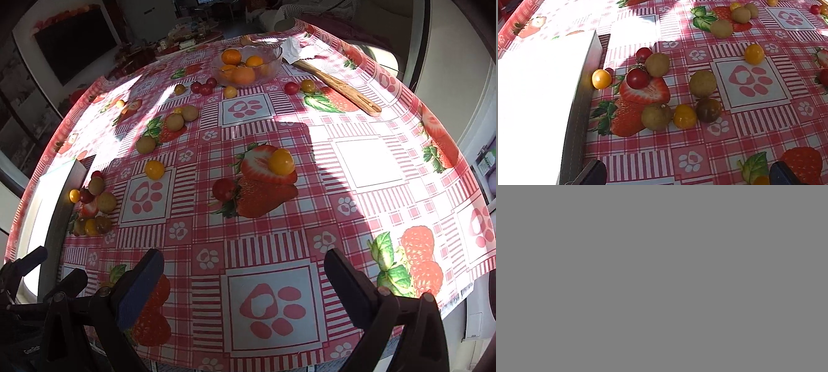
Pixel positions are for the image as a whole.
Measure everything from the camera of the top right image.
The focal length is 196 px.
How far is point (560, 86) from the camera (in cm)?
16.0
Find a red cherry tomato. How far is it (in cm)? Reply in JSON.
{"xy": [637, 77], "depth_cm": 18.6}
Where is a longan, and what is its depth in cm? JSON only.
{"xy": [657, 65], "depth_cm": 19.0}
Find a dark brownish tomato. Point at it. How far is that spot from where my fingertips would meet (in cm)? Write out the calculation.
Where the fingertips would meet: pixel (686, 156), depth ~ 13.1 cm
Dark brownish tomato: pixel (709, 110), depth ~ 16.2 cm
Forward = object depth - fingertip depth = 16.2 - 13.1 = 3.1 cm
Right of the fingertips ~ 1.9 cm
Down from the fingertips ~ -3.1 cm
Distance = sqrt(forward**2 + right**2 + down**2) = sqrt(3.1**2 + 1.9**2 + (-3.1)**2) = 4.8 cm
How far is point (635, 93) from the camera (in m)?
0.19
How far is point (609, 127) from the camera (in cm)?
17.3
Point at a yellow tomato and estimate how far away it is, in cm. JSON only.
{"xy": [602, 79], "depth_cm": 18.8}
